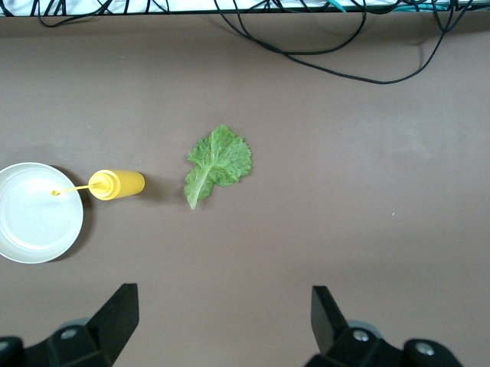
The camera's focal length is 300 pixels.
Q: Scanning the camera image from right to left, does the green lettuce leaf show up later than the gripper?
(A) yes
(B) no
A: A
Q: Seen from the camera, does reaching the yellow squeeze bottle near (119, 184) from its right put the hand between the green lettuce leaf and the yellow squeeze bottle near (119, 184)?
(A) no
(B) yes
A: B
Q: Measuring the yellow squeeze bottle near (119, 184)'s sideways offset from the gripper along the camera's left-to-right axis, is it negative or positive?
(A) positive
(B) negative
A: B
